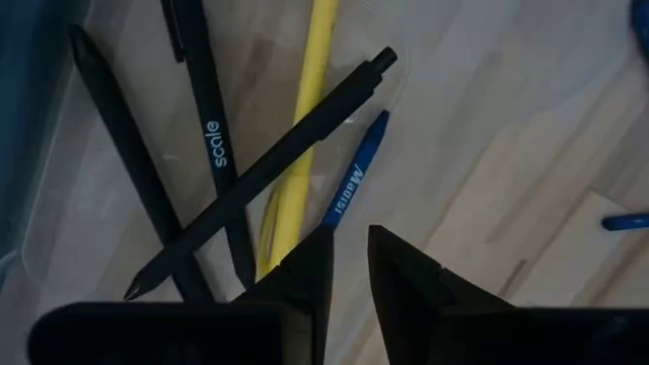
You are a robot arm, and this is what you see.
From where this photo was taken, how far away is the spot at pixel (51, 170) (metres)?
Looks like 0.120 m.

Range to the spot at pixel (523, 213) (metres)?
I'd say 0.174 m.

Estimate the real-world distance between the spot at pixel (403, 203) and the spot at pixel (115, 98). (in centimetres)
Close to 12.6 cm.

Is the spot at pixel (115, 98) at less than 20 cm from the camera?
Yes.

